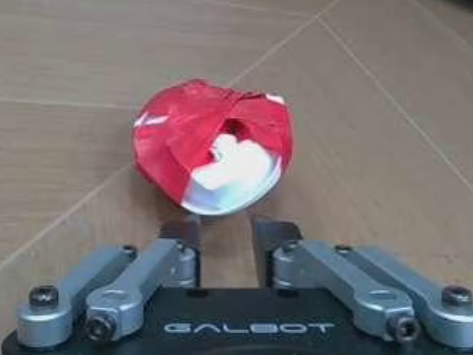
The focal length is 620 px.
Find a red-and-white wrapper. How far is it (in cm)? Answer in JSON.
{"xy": [213, 144], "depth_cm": 23.3}
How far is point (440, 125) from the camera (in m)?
0.376
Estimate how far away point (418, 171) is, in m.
0.324
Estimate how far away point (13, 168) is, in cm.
24.5
